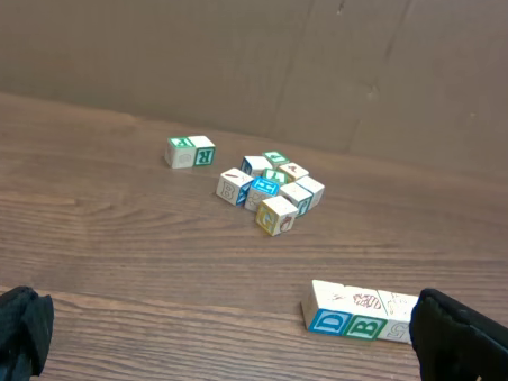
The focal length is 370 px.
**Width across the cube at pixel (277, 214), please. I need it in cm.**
5

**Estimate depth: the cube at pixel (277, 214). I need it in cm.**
39

